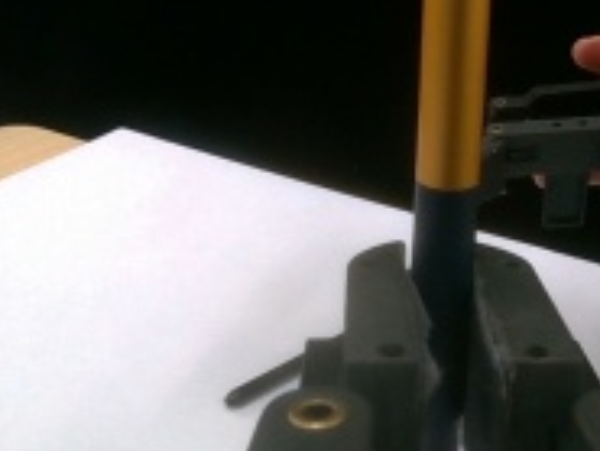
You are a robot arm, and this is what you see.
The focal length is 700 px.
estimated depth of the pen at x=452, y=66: 8.4 cm
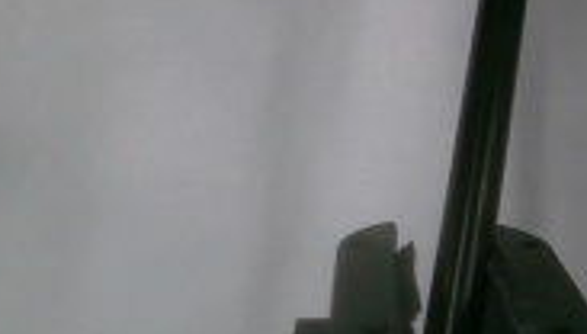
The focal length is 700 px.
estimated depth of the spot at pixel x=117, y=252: 16.8 cm
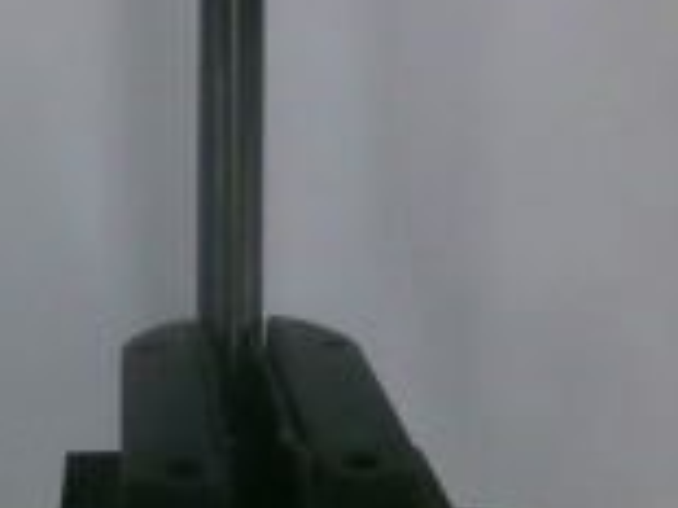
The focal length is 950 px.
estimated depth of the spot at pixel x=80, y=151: 15.3 cm
